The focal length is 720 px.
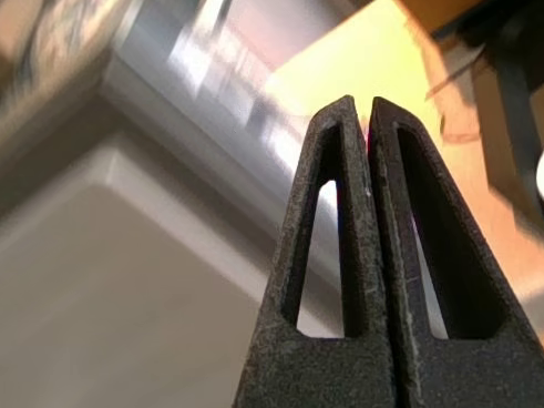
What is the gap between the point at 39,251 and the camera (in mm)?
367

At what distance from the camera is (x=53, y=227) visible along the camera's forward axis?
1.169 ft

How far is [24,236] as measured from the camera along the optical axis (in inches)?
14.18

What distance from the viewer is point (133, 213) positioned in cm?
34.8

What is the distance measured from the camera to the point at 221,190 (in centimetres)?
35.4

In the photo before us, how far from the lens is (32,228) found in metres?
0.357

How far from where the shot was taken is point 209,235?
363 mm

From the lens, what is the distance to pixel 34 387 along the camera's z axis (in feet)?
1.438
